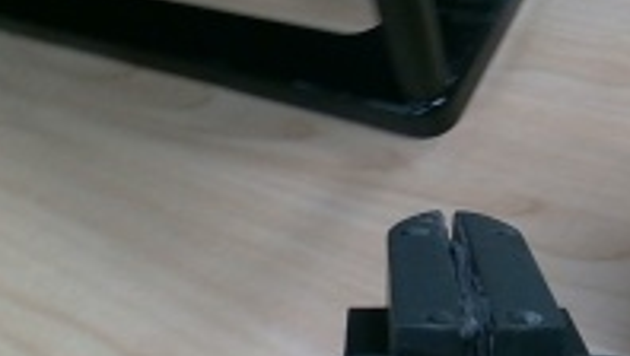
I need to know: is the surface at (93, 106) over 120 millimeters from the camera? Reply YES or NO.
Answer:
YES
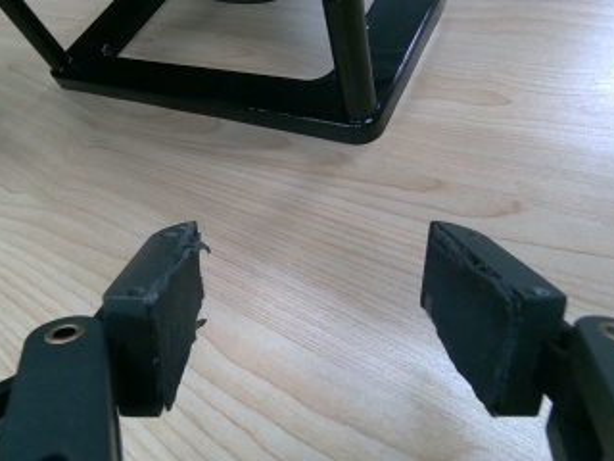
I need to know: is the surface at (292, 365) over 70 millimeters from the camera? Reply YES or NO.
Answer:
YES
